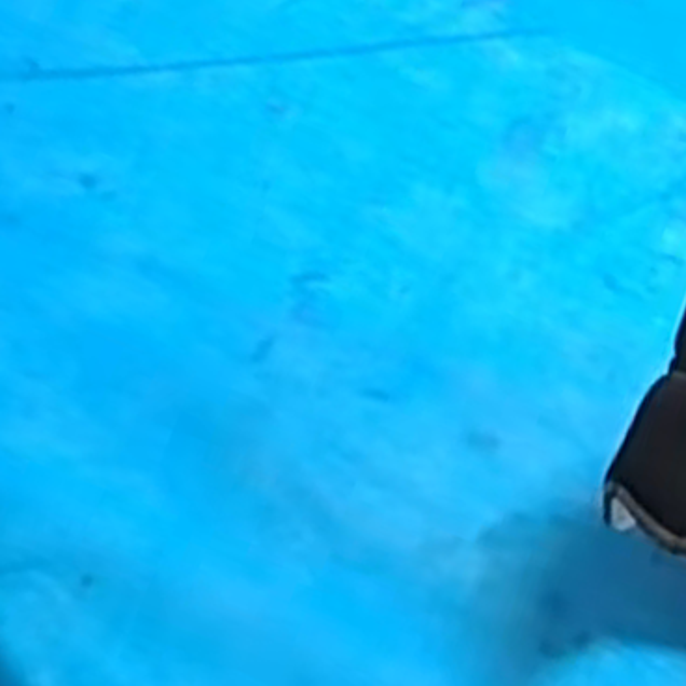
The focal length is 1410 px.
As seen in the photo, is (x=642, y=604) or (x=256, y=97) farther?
(x=256, y=97)

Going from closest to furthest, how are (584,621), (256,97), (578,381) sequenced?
(584,621) < (578,381) < (256,97)

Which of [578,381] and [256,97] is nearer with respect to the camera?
[578,381]

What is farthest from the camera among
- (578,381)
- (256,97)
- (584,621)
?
(256,97)

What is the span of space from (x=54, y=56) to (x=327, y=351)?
26.6 cm

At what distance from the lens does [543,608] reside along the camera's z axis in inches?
18.28

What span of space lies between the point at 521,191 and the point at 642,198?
0.181ft

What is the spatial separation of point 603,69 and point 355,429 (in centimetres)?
28.4

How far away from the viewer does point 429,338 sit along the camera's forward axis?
21.95 inches

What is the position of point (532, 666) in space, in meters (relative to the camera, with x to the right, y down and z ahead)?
(0.059, 0.099, 0.448)

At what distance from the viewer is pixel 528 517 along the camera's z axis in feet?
1.613

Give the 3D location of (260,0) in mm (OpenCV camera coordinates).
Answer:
(-46, -186, 762)

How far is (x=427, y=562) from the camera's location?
478 mm

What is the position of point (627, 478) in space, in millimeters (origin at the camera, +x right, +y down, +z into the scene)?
(82, 39, 407)

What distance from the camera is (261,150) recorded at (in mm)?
657

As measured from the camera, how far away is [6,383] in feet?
1.775

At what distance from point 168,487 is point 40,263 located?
13.2cm

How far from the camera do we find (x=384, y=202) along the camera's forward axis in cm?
62.8

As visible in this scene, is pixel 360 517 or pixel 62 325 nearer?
pixel 360 517

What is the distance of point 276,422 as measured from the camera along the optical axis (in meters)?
0.525

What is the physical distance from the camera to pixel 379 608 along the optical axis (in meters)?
0.464

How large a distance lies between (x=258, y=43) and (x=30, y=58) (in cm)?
11.4

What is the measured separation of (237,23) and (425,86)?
116mm
